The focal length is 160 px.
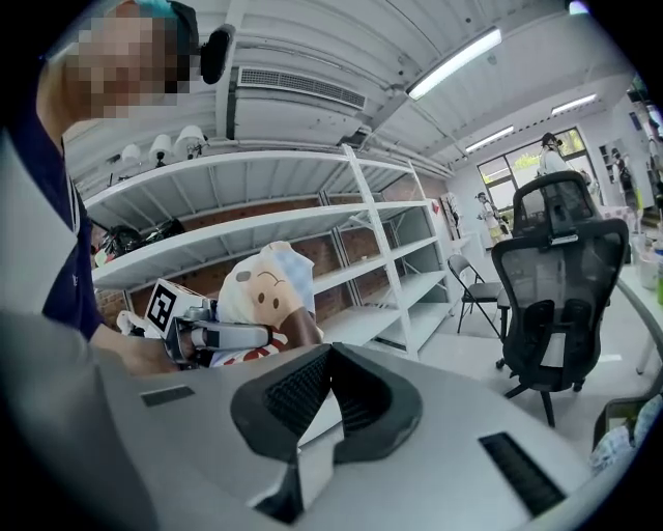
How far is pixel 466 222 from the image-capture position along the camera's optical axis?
3522mm

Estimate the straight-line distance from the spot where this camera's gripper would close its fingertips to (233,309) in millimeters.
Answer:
135

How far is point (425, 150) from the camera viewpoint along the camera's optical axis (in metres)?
2.722

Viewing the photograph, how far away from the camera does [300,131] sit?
1329mm

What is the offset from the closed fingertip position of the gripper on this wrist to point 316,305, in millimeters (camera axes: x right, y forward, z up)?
(-149, 1365, -329)

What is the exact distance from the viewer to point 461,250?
106.15 inches

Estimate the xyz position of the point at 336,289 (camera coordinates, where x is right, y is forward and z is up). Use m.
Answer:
(0.035, 1.593, -0.249)

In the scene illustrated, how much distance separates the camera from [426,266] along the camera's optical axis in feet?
6.057

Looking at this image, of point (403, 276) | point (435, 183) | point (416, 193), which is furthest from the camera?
point (435, 183)

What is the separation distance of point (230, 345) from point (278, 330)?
0.203 ft

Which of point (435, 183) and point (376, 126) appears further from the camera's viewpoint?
point (435, 183)

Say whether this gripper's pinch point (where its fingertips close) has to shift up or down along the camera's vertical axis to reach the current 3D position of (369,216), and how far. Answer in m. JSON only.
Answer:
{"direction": "up", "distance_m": 0.412}

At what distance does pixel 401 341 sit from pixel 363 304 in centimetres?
53.1

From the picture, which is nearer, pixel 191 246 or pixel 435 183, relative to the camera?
pixel 191 246

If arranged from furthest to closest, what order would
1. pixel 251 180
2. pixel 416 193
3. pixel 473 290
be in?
1. pixel 416 193
2. pixel 473 290
3. pixel 251 180

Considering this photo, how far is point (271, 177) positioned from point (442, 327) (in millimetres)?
2215

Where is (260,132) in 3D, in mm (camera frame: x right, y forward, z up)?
(-700, 1166, 1295)

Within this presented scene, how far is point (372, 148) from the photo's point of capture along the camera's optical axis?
1901 millimetres

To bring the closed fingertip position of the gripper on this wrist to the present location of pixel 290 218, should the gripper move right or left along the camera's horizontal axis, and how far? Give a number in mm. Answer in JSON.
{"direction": "left", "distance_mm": 214}

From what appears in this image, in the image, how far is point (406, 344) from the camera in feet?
3.666

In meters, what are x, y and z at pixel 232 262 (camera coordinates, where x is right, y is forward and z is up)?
(-0.814, 1.146, 0.023)

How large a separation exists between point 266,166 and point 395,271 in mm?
1165

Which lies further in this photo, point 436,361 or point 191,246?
point 436,361

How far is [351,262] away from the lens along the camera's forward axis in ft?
5.624

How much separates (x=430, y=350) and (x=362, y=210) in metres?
1.421

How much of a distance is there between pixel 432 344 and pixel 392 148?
2.640 meters

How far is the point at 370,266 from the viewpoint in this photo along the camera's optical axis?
1013mm
